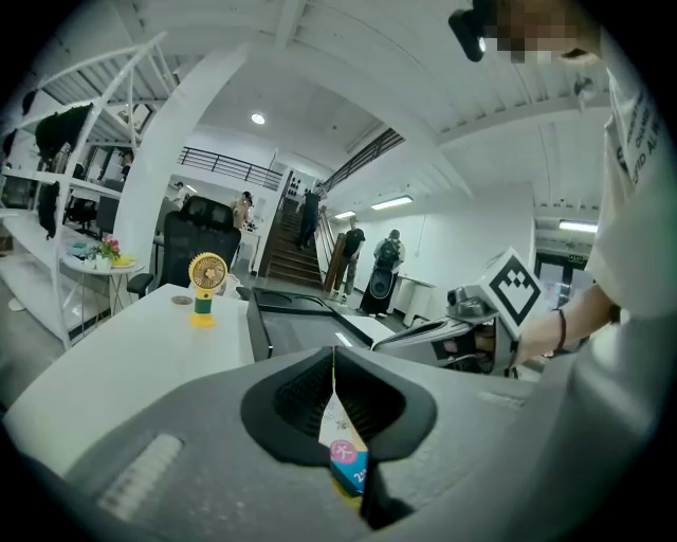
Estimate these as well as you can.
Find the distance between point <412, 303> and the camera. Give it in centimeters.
Approx. 261 cm
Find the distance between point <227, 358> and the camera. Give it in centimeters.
Approx. 22 cm
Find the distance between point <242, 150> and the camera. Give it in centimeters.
Approx. 505 cm
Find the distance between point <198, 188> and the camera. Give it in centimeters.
Approx. 471 cm
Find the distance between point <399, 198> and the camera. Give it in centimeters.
Approx. 290 cm
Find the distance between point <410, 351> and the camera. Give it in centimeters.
Approx. 14 cm
